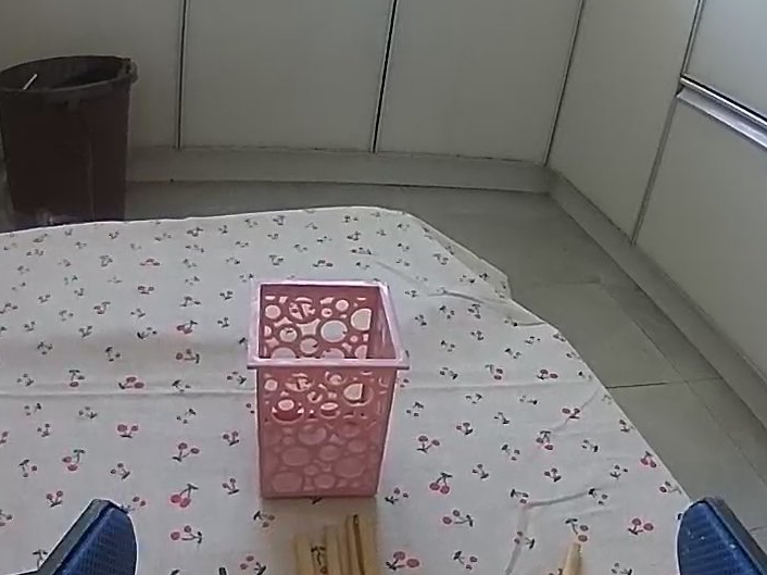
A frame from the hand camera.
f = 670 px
the pink lattice basket physical width (inches)	2.7
nearest pick (the cherry-print cloth, the thin wooden chopstick at (570, 565))	thin wooden chopstick
the pink lattice basket length estimate (inches)	4.7
